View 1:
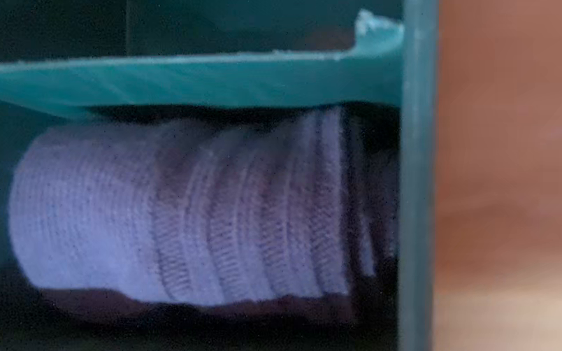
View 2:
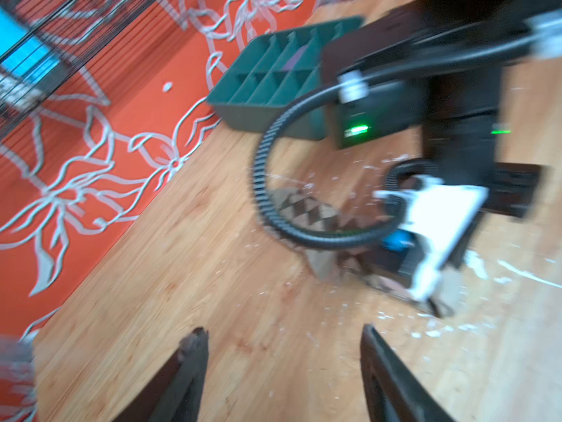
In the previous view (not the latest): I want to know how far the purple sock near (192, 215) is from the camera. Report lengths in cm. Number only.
12
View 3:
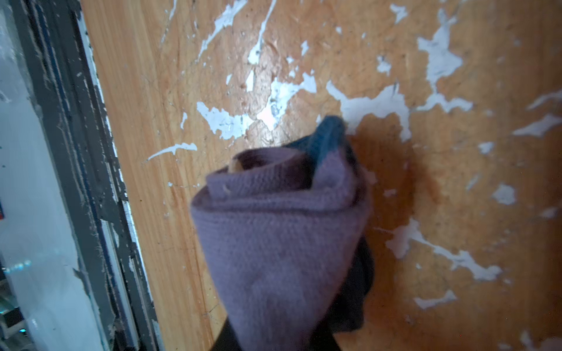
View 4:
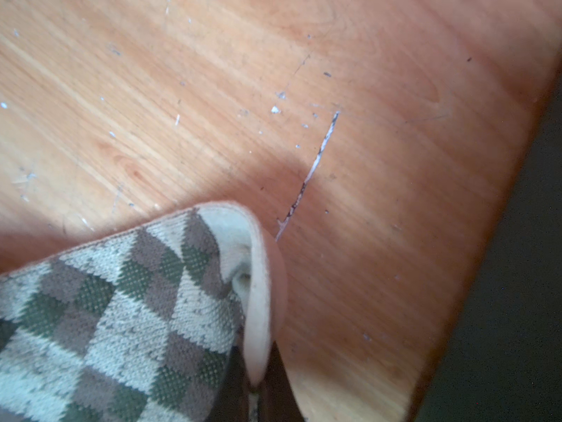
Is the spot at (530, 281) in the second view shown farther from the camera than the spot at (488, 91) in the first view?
yes
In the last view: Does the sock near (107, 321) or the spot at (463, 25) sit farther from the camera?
spot at (463, 25)
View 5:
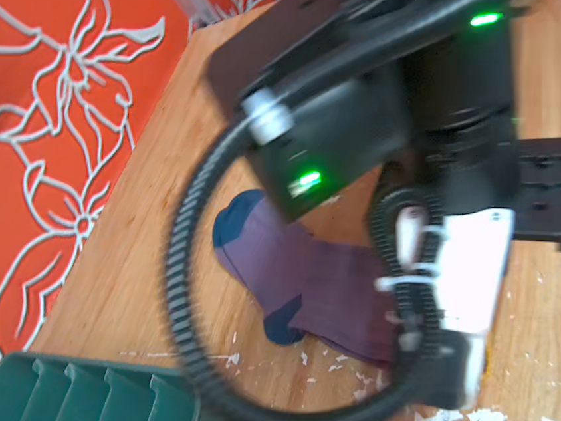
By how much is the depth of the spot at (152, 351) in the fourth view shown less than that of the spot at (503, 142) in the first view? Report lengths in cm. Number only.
6
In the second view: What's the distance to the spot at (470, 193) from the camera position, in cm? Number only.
18
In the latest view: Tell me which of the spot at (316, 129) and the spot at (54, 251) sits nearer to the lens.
spot at (316, 129)
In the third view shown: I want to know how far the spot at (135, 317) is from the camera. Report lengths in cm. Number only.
21
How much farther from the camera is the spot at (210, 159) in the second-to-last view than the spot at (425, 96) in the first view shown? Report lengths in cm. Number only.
3
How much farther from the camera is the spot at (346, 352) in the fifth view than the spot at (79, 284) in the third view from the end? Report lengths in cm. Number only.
12
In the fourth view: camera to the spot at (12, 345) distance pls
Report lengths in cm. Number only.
7
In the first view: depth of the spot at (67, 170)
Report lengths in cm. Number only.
14
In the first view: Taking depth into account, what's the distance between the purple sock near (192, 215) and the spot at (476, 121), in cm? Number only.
9
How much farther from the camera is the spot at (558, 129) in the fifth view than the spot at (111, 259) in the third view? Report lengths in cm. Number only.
17
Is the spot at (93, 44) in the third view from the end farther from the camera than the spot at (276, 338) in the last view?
no
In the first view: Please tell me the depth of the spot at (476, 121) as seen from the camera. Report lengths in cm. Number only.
15
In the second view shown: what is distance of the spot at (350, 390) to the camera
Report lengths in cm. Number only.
25
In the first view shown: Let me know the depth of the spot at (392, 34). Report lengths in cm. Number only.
8
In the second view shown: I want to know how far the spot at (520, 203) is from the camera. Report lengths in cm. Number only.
16
